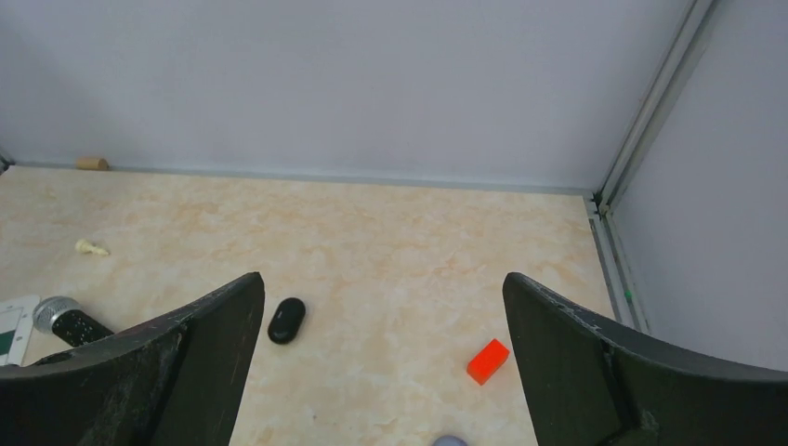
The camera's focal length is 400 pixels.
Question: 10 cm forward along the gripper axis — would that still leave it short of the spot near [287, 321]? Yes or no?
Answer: yes

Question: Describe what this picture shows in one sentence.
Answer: Two dark gripper fingers reach over a surface with several small scattered objects, including a black rounded one and a bright block, with plain pale walls behind.

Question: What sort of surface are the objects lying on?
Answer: A beige, mottled flat surface

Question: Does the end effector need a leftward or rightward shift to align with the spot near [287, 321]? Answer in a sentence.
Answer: For alignment with the spot near [287, 321], the direction of travel is left.

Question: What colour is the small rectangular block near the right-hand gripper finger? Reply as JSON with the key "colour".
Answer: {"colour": "red"}

